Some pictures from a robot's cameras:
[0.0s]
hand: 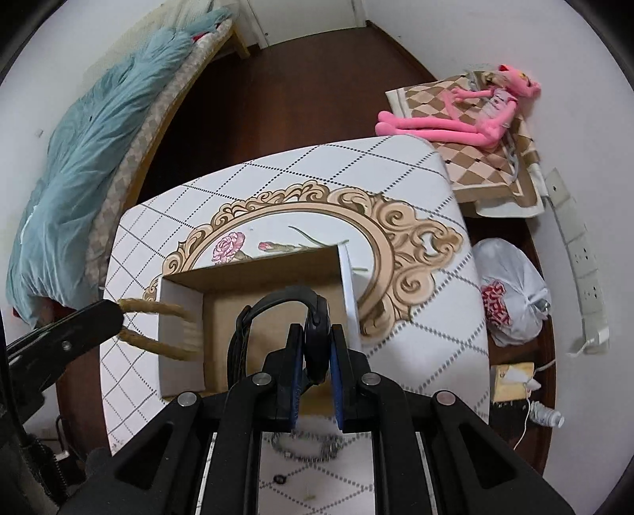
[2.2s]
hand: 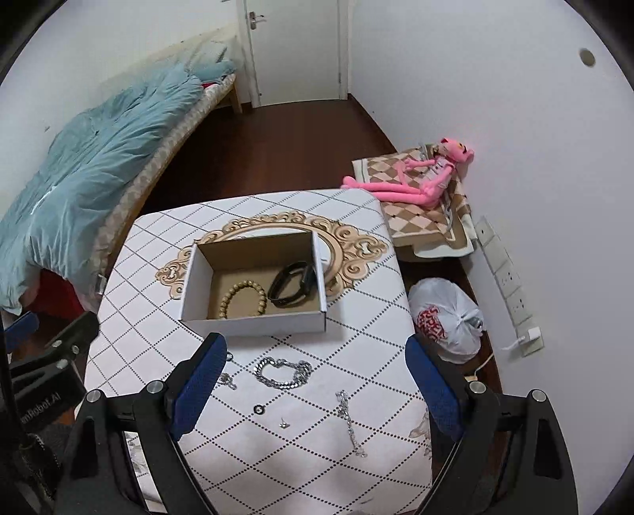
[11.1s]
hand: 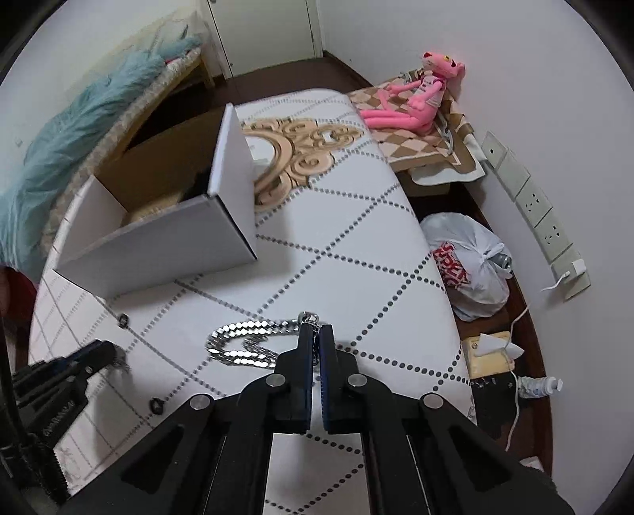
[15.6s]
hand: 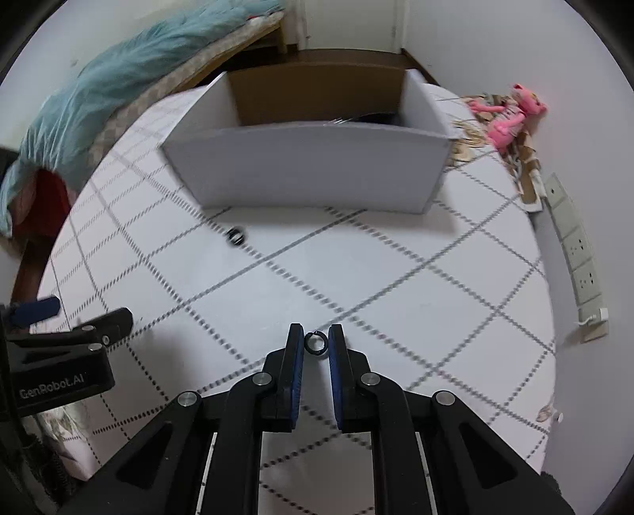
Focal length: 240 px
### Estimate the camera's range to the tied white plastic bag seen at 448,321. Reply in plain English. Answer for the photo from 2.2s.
Along the camera's viewing axis, the tied white plastic bag seen at 448,321 is 58.3 cm out.

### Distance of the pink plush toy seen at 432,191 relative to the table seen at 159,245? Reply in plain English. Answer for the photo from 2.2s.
Straight-line distance, the table seen at 159,245 to the pink plush toy seen at 432,191: 72.6 cm.

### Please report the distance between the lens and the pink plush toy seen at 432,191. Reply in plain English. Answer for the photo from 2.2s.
The pink plush toy seen at 432,191 appears at a camera distance of 64.1 cm.

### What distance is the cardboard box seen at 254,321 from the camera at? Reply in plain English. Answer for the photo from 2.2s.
The depth at the cardboard box seen at 254,321 is 27.2 cm.

